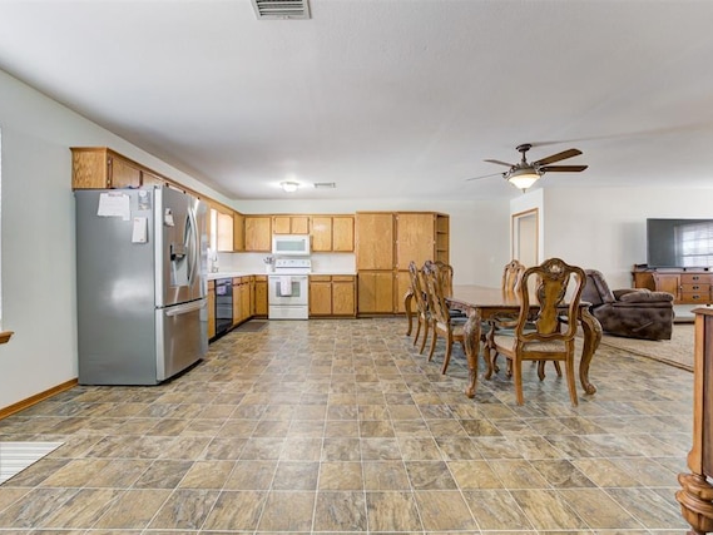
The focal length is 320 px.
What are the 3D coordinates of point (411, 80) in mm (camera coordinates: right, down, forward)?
(383, -1322, 2320)

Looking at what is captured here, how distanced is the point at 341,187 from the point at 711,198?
6736mm

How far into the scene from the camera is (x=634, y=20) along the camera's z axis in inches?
71.1

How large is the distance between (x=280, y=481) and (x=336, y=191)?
4920 millimetres

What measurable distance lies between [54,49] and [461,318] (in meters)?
4.00

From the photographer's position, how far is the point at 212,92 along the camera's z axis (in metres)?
2.38

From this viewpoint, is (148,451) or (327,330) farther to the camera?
(327,330)

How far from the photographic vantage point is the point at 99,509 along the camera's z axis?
1363 millimetres

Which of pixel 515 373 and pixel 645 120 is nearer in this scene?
pixel 515 373

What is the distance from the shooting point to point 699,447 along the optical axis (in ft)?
3.93

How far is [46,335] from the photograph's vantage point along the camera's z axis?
2.41 m

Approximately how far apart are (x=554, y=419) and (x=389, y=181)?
3857 mm

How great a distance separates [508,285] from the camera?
4125mm

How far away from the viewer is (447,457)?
180 centimetres

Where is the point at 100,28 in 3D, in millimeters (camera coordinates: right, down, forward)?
(-1410, -1317, 1709)

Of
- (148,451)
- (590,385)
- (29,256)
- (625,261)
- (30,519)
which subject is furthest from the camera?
(625,261)

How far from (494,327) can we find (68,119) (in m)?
4.07

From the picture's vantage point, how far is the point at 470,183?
17.9 feet

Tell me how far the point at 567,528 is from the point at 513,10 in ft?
7.85

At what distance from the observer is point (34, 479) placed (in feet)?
4.99

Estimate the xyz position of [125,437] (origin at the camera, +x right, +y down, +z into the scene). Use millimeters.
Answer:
(-1421, 1047, 1917)

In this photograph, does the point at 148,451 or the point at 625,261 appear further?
the point at 625,261

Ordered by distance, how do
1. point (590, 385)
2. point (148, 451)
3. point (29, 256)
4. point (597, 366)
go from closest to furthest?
point (148, 451)
point (29, 256)
point (590, 385)
point (597, 366)
